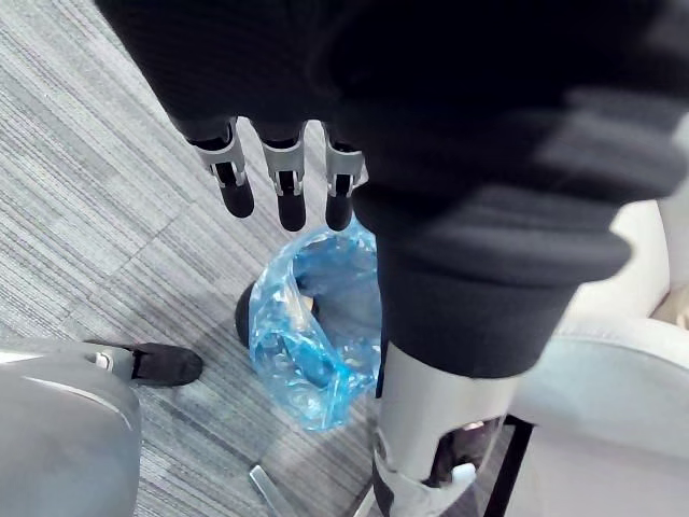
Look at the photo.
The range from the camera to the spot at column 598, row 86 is 0.045 m.
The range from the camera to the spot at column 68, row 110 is 0.505 m.
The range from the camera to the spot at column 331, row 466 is 0.687 m.
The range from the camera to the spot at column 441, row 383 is 0.078 m.
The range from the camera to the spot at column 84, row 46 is 0.521 m.
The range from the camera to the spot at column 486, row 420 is 0.085 m.
